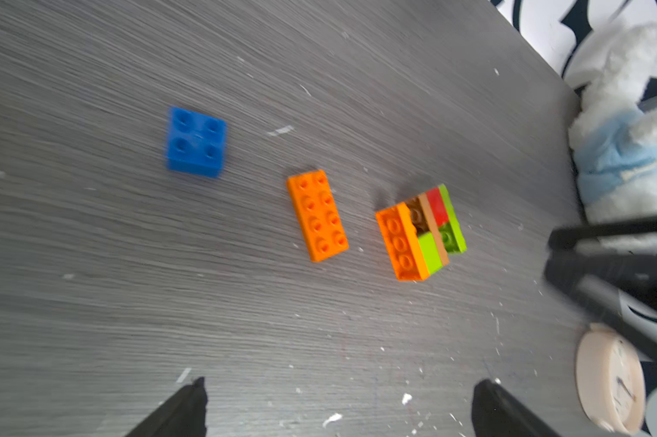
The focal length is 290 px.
> I'm curious, is the orange oblong brick at (308, 186) narrower than 8 centimeters? Answer yes or no.
Yes
> The lime green oblong brick at (455, 245) stays put; if you carried the small round clock there, would you move it right or left across the image?
Left
> In this photo, which way must the small round clock travel vertically to reach the small square blue lego brick at (196, 138): up or down?
Up
> Is the small round clock positioned on the right or on the left of the orange oblong brick at (308, 186), as seen in the image?
Right
> Holding the camera still, in which sideways direction must the small square blue lego brick at (196, 138) be moved to be centred in the image?
Right
> With respect to the camera, is the small square blue lego brick at (196, 138) moved farther or closer when it's brought to the lime green oblong brick at (455, 245)?
Farther
